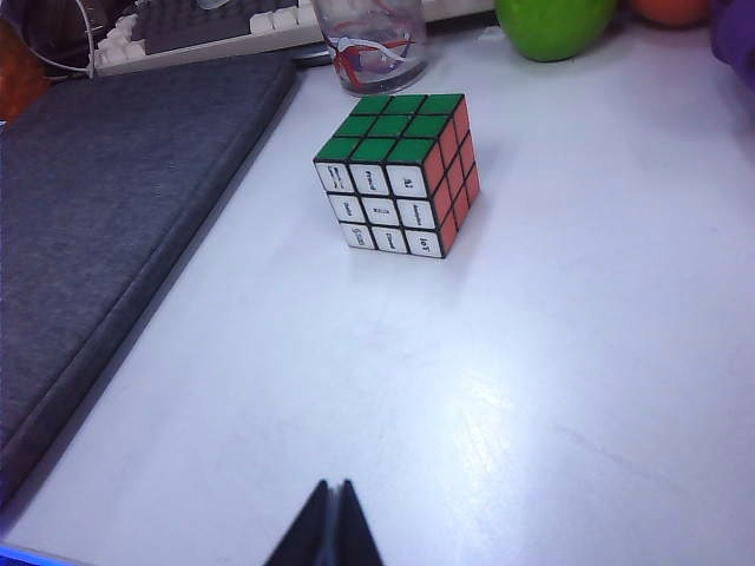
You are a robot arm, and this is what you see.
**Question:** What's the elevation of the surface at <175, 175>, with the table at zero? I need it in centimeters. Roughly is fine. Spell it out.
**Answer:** Two centimetres.

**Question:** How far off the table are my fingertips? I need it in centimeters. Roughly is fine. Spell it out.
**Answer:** Nine centimetres.

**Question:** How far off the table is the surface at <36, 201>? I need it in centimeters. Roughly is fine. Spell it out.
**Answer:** Two centimetres.

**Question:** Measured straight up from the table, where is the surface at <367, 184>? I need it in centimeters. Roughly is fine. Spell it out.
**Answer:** Five centimetres.

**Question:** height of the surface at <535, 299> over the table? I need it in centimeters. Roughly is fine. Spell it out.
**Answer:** Zero centimetres.

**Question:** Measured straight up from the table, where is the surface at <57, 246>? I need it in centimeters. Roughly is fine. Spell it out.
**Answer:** Two centimetres.

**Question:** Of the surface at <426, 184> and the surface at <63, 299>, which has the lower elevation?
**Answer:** The surface at <63, 299>.

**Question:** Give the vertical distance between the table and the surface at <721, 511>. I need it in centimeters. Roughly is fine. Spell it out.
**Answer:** Zero centimetres.

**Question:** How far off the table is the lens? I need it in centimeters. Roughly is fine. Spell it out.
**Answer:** Eighteen centimetres.

